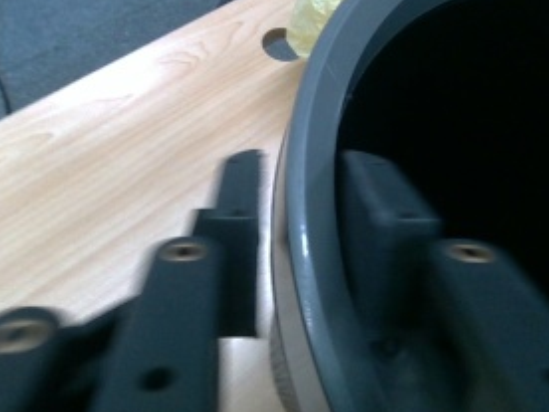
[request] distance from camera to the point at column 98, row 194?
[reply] 15.3 inches
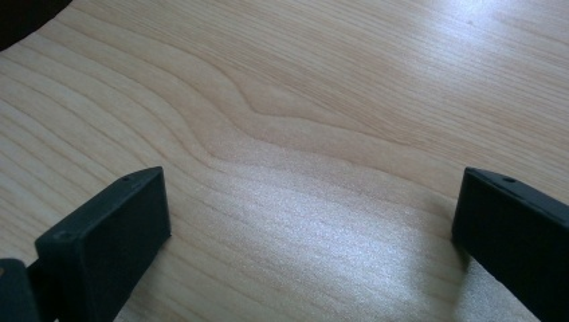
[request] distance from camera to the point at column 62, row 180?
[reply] 4.1 inches
